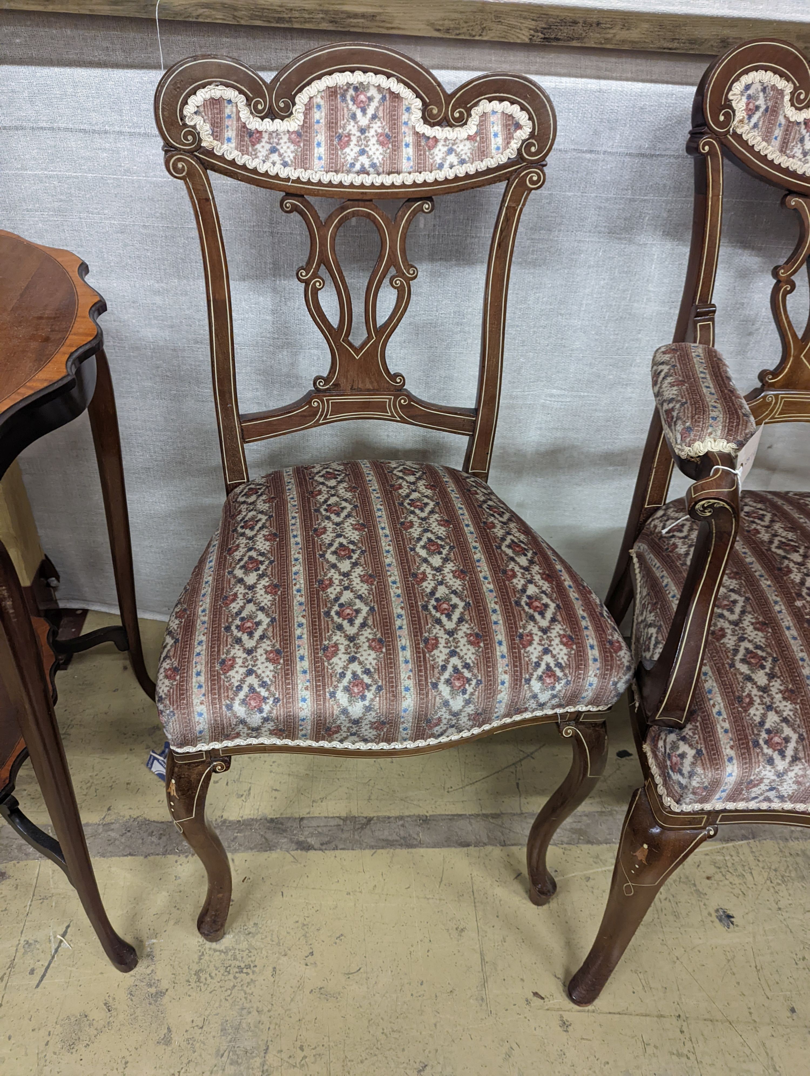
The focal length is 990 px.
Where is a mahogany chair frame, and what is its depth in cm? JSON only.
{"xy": [348, 359], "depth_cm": 107.5}
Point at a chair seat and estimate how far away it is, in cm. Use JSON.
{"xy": [380, 615], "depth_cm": 91.9}
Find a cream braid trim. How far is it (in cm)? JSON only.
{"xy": [398, 745], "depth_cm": 92.1}
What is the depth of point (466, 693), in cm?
89.7
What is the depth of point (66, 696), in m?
1.387
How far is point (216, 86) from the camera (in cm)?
92.8
